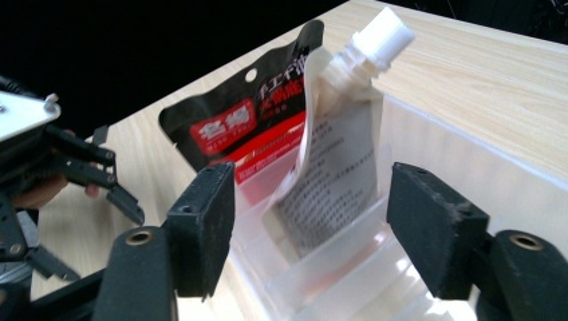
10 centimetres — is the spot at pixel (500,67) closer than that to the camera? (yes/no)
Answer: No
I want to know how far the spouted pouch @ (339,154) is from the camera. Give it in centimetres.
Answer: ~15.8 centimetres
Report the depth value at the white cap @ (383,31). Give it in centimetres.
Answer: ~11.3 centimetres
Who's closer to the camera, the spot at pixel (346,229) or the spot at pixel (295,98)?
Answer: The spot at pixel (346,229)
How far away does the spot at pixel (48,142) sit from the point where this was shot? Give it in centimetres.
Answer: ~23.8 centimetres
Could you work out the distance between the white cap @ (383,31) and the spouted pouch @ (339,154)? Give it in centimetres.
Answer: ~6.5 centimetres
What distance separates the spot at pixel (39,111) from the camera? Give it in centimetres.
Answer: ~20.4 centimetres
